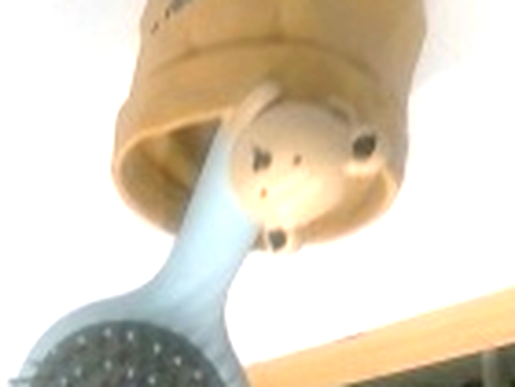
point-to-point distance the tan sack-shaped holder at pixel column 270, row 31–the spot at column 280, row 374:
0.421 m
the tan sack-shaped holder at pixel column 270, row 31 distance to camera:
0.190 m
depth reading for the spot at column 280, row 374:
0.577 m
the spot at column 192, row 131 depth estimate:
0.235 m
